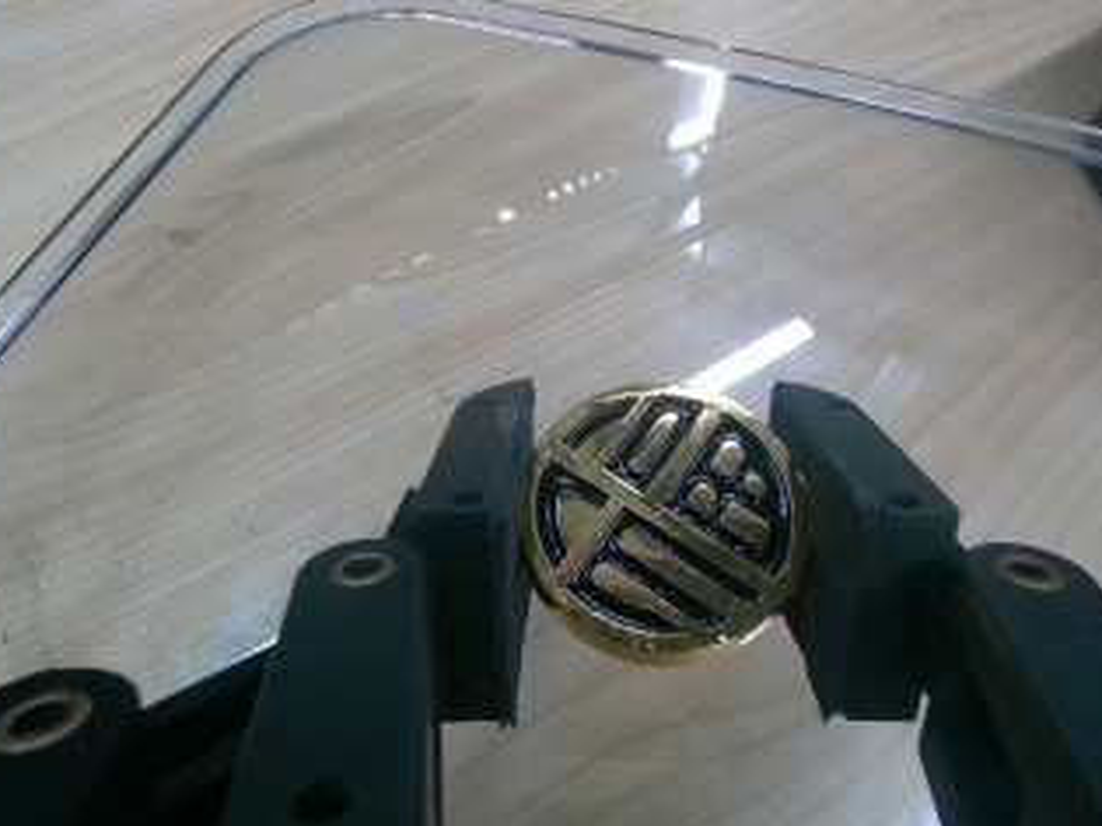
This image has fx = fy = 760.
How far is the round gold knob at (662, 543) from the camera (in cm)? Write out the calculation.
True size ≈ 3.4 cm
Edges: (662, 386), (662, 659)
Apparent size = 659 - 386 = 273 px
Distance from the camera = focal length × true size / apparent size = 760 × 3.4 / 273 = 9.5 cm
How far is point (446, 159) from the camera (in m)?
0.219
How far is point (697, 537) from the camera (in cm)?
9.0
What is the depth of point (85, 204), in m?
0.211
